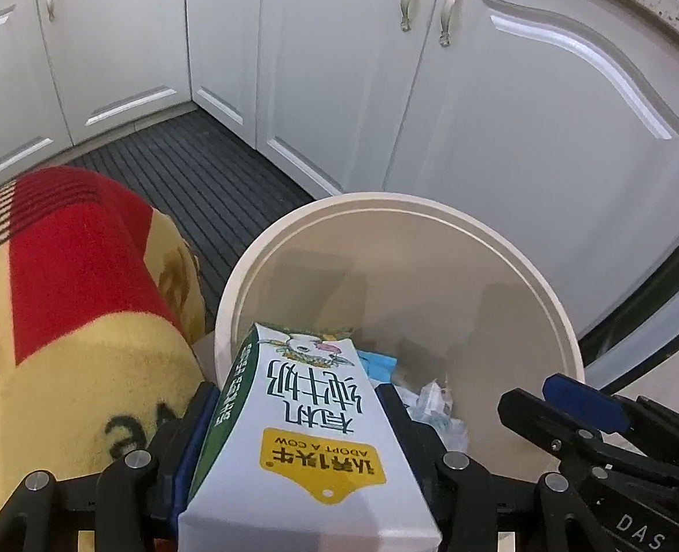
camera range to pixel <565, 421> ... 11.7 cm
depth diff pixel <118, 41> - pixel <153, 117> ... -30.0 cm
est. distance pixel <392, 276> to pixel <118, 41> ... 110.5 cm
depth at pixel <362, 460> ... 7.6 cm
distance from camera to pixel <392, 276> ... 34.9 cm
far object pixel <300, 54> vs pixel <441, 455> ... pixel <300, 54>
